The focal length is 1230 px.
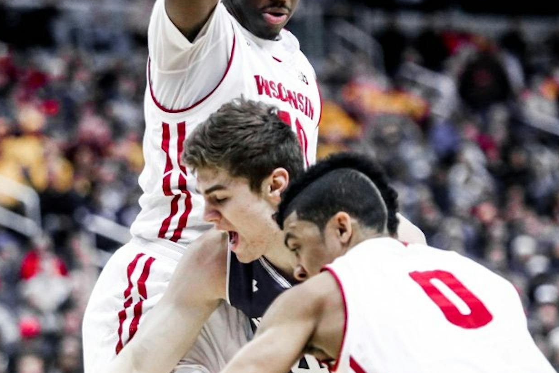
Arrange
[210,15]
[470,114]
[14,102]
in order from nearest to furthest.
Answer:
[210,15]
[14,102]
[470,114]

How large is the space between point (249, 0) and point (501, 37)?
53.9 feet

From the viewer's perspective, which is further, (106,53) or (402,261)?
(106,53)

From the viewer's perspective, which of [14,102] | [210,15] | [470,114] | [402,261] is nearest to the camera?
[402,261]

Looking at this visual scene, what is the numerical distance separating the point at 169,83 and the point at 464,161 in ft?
41.1

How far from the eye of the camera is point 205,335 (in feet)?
14.7

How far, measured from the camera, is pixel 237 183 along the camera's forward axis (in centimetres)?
399

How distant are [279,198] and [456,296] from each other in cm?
88

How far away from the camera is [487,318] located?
335cm

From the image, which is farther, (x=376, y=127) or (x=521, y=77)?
(x=521, y=77)

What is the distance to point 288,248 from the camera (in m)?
3.82

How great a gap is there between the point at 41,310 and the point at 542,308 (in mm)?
5358

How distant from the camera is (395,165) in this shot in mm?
15606

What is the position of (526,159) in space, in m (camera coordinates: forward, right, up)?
(17.21, 3.43, 0.37)

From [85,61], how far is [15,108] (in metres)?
2.07

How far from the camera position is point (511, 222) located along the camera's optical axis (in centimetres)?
1565

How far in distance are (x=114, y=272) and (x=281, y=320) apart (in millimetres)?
1339

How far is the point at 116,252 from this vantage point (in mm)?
4588

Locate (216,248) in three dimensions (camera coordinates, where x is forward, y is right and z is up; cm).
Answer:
(426, -22, -21)

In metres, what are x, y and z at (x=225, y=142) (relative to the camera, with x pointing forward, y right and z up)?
(3.94, -0.17, 0.14)

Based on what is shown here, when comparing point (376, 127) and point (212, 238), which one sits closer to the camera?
point (212, 238)

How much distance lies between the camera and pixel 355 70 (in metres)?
18.0

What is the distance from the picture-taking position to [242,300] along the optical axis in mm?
4270
